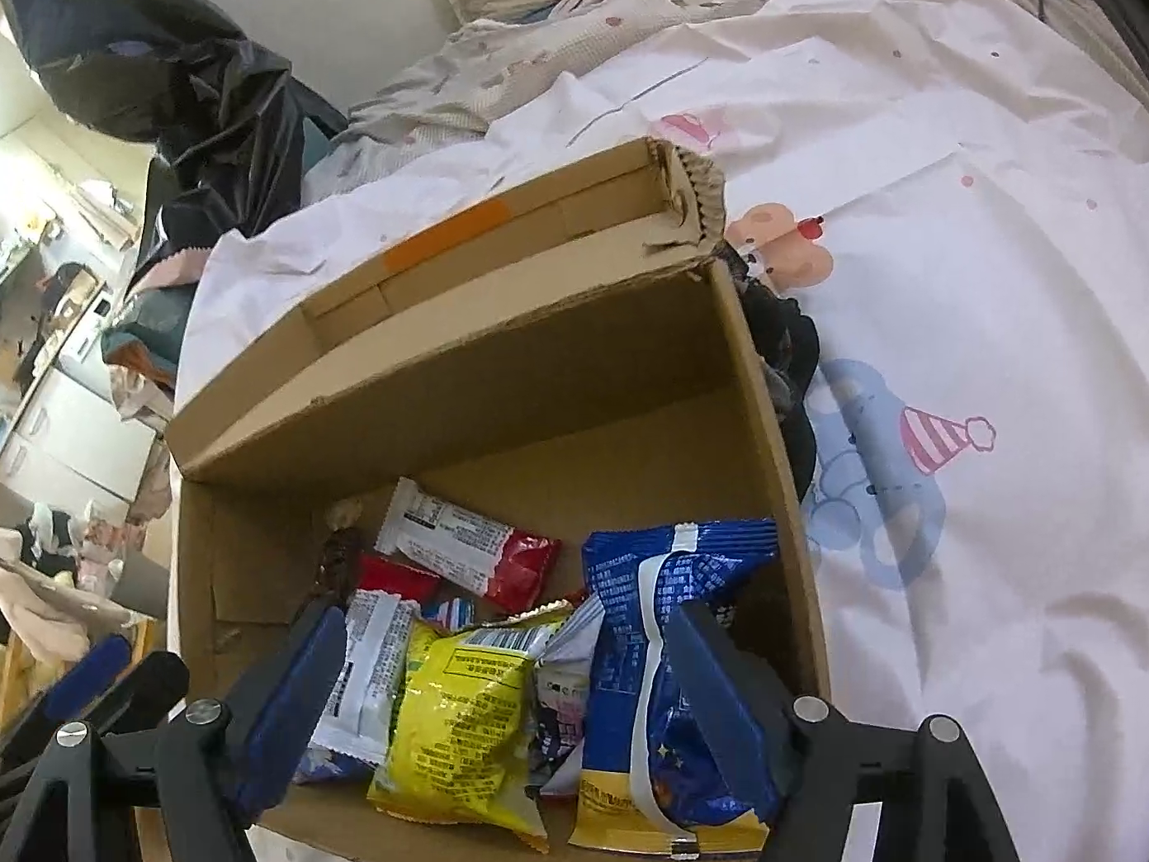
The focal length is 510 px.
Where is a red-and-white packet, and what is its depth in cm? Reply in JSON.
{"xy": [496, 560], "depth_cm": 23.8}
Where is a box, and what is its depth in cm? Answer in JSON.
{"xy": [551, 358], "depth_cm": 18.1}
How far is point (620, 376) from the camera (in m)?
0.199
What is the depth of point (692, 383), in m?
0.210
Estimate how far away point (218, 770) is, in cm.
6.0
